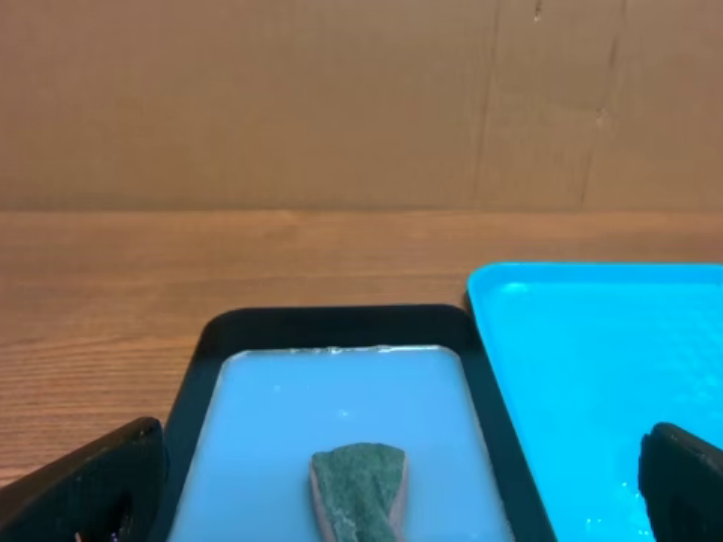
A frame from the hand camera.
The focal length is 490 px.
### Camera distance of point x=427, y=453?
28.8 cm.

### Find the distance between point x=565, y=264 and the camera.
46.0 cm.

### Compute the depth of point x=362, y=295 in camera coordinates.
45.0 cm.

### Estimate, in the real 3D scene, the distance from point x=601, y=482 to point x=564, y=166.
43.8 cm.

### How far does point x=276, y=292 lie from the point of view of this shot?
45.7 cm.

